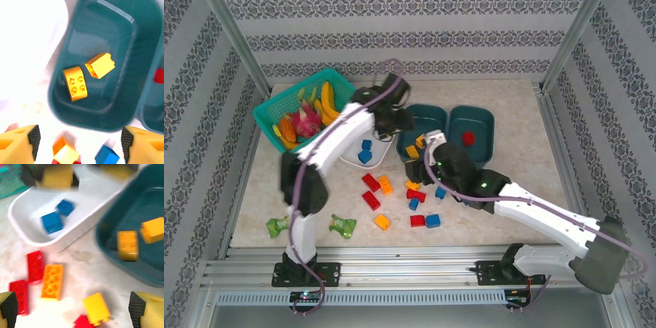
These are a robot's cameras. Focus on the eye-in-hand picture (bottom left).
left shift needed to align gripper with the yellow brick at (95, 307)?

Nope

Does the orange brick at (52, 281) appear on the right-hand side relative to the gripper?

Nope

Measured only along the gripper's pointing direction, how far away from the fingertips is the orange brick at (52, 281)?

~17.8 cm

